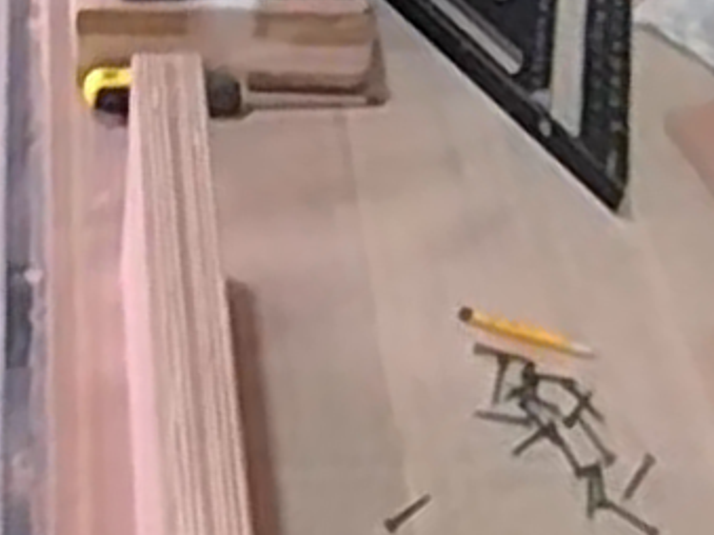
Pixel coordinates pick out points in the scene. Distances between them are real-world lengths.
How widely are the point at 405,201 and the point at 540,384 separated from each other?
161 millimetres

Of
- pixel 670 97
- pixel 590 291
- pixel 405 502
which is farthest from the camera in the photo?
pixel 670 97

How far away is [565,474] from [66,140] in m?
0.388

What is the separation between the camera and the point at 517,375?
0.979 metres

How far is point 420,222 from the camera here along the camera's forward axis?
1.054 metres

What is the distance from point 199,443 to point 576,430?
0.315m

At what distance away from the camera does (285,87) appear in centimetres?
110.2

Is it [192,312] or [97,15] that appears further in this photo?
[97,15]

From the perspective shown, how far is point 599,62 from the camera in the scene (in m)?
1.152

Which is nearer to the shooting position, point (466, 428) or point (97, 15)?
point (466, 428)

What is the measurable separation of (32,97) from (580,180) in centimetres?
37.4

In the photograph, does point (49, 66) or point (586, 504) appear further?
point (49, 66)

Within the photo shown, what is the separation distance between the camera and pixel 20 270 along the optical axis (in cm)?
99.9

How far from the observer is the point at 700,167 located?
43.62 inches

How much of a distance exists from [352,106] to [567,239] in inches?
6.84

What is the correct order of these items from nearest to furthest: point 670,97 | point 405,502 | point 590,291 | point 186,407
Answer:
point 186,407 < point 405,502 < point 590,291 < point 670,97

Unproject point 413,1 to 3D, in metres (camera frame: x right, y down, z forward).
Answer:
(0.041, -0.193, 1.164)

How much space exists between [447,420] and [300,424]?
8.7 cm

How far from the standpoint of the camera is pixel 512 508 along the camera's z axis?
92.4 cm

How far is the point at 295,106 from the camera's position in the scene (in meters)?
1.098

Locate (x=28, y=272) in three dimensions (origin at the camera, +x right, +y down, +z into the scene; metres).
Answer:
(-0.205, 0.004, 0.997)

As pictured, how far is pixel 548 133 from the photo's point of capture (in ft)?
3.648

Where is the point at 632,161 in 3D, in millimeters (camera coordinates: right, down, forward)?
(184, -72, 1098)
